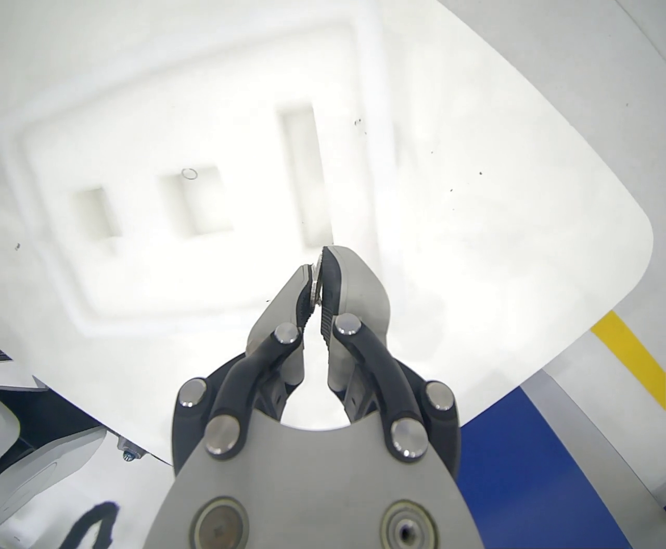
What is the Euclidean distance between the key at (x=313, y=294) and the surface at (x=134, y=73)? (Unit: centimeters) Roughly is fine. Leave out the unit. 20
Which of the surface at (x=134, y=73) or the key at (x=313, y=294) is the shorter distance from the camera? key at (x=313, y=294)
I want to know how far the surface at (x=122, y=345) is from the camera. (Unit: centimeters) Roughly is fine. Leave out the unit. 29
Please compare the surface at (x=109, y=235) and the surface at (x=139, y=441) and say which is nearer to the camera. surface at (x=109, y=235)
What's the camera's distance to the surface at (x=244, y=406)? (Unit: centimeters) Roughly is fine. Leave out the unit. 6
